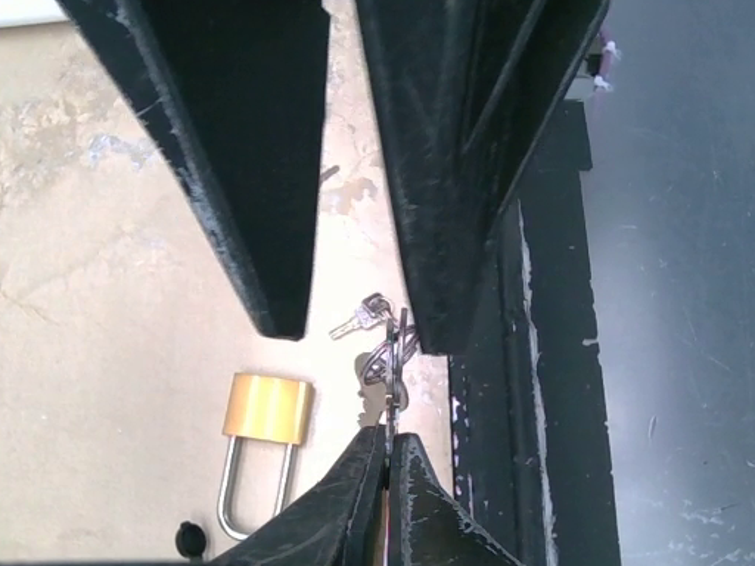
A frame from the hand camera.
Please report the left/right offset of the key near (373, 313) from the gripper.
A: left: 0.029 meters
B: right: 0.029 meters
A
How far sideways must you move the gripper to be aligned with the yellow padlock near (269, 400)?
A: right: 0.100 meters
B: left: 0.100 meters
B
gripper pushed 0.3 meters where it points... still short of the yellow padlock near (269, 400)?
A: No
B: Yes
A
How far away from the viewer does the key near (373, 313) sit?
A: 1.218 meters
B: 1.936 meters
C: 0.766 meters
D: 0.482 meters
D
